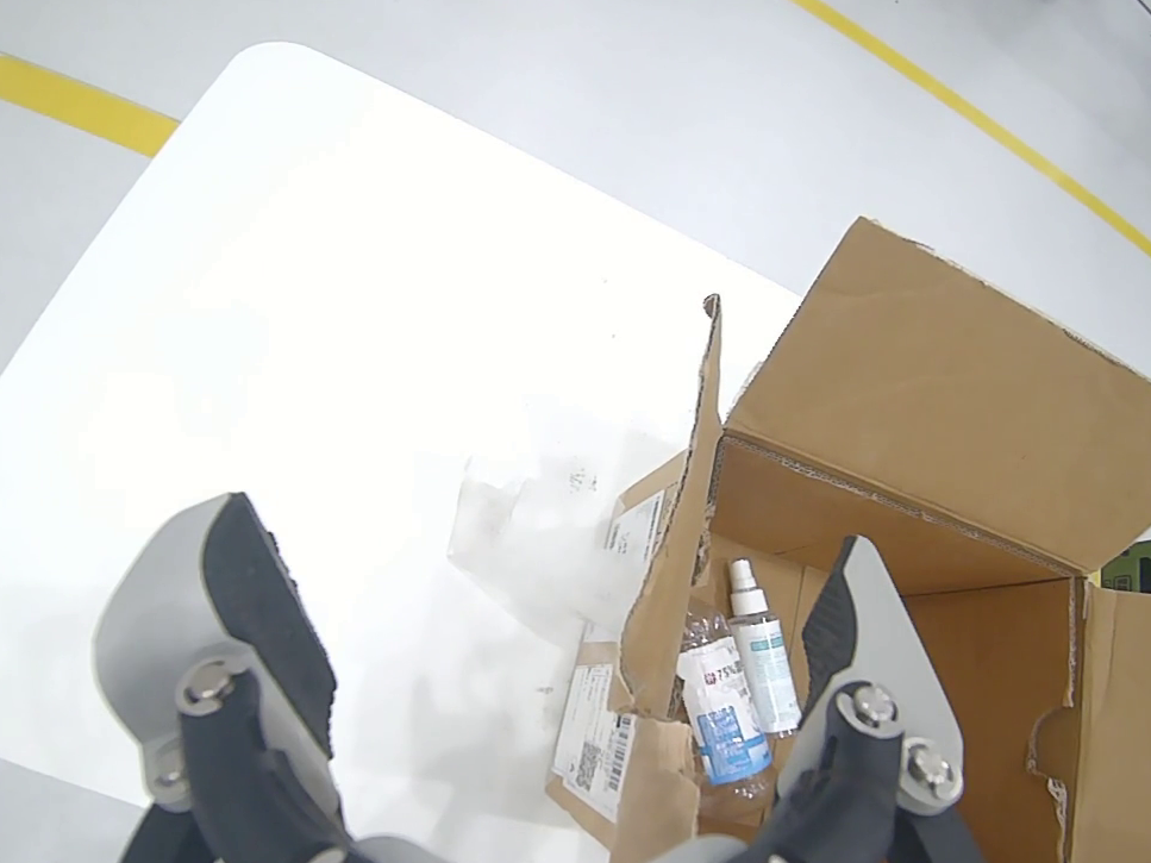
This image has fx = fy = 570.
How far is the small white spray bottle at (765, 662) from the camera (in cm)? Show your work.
Actual span ≈ 13.6 cm
Opposite edges: (735, 560), (787, 733)
Span in the image = √((787 − 735)² + (733 − 560)²) = 181 px
Distance = focal length × actual span / span in the image = 570 × 13.6 / 181 = 42.8 cm
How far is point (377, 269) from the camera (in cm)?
45.5
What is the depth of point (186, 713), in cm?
8.4
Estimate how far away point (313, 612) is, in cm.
38.9
